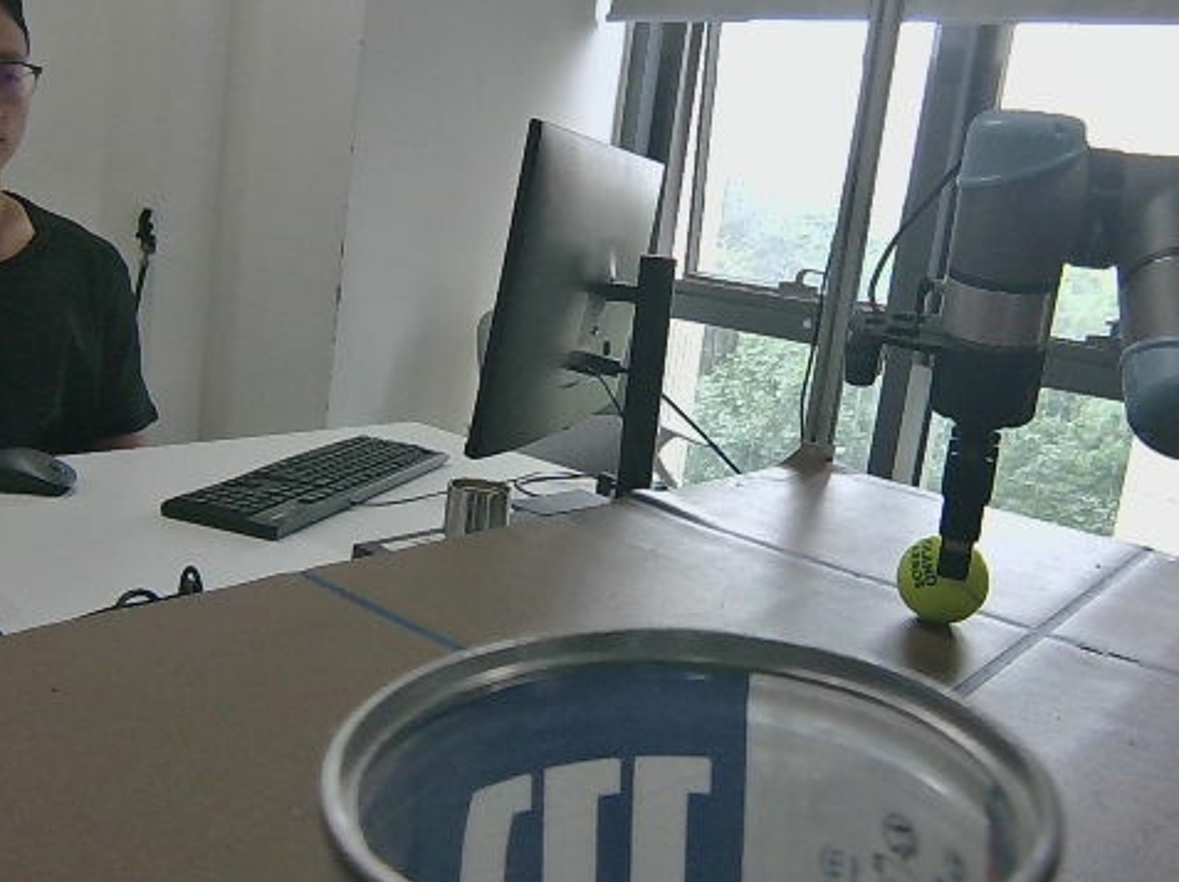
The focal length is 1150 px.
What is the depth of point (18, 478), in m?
1.244
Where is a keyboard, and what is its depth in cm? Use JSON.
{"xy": [297, 490], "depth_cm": 133.3}
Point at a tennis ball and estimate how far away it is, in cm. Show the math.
Location: (940, 599)
Endpoints: (898, 566), (983, 598)
Apparent size = √((983 - 898)² + (598 - 566)²) = 91 px
Actual size ≈ 6.5 cm
Distance from the camera = focal length × actual size / apparent size = 1150 × 6.5 / 91 = 82.1 cm
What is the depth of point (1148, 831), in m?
0.588
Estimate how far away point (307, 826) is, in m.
0.497
